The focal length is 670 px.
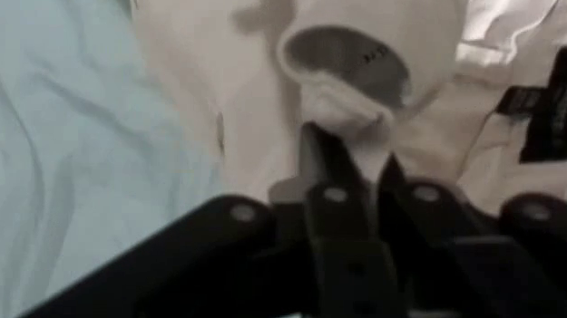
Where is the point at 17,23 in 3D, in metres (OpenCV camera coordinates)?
(-0.215, -0.110, 0.517)

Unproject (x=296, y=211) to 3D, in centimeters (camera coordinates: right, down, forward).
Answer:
(0.2, 1.0, 13.3)

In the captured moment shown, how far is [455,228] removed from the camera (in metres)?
0.120

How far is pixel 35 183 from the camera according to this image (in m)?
0.591

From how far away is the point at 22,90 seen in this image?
0.546 metres

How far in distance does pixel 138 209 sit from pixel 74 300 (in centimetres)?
51.7

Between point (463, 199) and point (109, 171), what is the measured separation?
48.9 centimetres

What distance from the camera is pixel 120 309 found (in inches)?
3.76

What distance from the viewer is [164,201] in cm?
59.8

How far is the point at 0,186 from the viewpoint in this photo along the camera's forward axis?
59.3 centimetres

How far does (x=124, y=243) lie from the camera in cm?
62.2

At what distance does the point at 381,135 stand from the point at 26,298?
0.587 metres

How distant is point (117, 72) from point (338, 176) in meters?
0.430

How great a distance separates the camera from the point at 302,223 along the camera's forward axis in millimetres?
127

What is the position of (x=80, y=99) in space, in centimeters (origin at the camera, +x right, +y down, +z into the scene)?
(-17.2, -5.1, 54.9)

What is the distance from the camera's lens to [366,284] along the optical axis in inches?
3.83

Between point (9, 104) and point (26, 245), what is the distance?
5.86 inches
